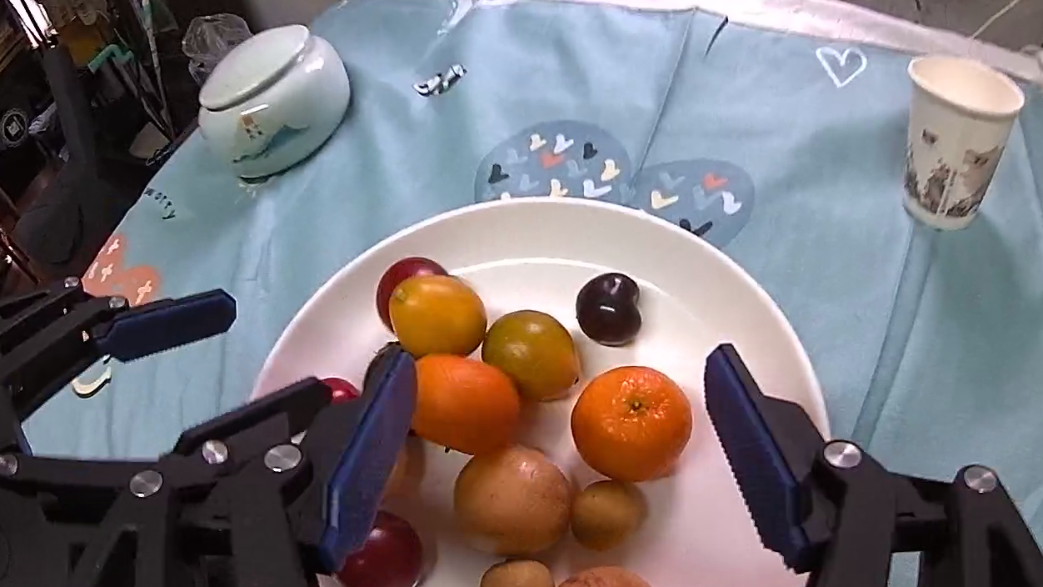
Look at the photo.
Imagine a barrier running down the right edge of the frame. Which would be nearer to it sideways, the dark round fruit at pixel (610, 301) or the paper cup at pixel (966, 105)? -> the paper cup
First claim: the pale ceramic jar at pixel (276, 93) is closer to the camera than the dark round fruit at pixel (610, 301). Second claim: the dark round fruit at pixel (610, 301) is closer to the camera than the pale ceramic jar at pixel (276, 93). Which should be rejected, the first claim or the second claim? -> the first claim
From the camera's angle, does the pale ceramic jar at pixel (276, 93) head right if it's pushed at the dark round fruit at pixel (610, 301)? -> yes
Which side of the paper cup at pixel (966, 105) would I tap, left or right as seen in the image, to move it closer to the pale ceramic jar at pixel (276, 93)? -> right
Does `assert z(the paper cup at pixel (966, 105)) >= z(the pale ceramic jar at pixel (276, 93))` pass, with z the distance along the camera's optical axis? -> no
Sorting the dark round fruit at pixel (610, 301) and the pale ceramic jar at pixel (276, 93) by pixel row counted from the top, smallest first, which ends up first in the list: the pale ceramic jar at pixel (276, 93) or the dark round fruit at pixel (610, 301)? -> the pale ceramic jar
